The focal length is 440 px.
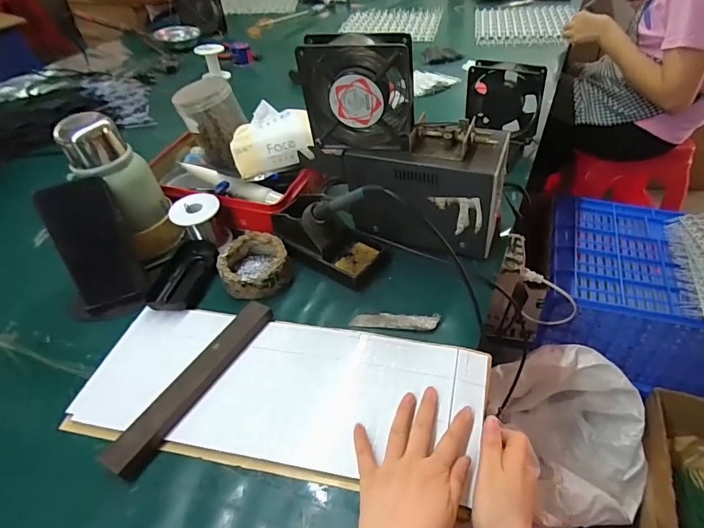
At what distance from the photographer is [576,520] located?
2.246ft

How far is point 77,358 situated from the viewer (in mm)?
536

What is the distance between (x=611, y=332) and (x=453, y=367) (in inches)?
24.61

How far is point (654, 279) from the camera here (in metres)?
0.89

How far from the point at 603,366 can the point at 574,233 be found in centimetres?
33.8

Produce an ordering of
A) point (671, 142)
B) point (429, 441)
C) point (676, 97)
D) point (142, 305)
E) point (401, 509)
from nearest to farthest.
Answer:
point (401, 509) → point (429, 441) → point (142, 305) → point (676, 97) → point (671, 142)

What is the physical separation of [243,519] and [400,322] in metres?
0.24

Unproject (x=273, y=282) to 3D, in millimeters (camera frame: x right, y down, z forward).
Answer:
(-93, 23, 554)

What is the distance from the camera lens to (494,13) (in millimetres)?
1227

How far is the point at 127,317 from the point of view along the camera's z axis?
57.0 cm

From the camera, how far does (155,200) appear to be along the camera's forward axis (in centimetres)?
61.7

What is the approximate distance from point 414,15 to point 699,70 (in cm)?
77.4

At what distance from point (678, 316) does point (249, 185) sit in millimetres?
839

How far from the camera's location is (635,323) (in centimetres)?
85.3

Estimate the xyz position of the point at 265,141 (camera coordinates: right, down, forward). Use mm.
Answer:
(-117, -169, 627)

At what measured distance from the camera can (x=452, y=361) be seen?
18.28 inches

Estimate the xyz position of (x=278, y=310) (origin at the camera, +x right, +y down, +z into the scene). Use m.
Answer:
(-0.087, 0.056, 0.548)

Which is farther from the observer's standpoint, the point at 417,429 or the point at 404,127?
the point at 404,127

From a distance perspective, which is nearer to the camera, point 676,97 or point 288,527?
point 288,527

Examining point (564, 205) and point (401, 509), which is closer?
point (401, 509)

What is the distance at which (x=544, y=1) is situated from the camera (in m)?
1.29

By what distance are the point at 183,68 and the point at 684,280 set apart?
1238 mm

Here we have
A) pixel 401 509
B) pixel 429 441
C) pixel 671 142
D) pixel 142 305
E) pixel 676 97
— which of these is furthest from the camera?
pixel 671 142
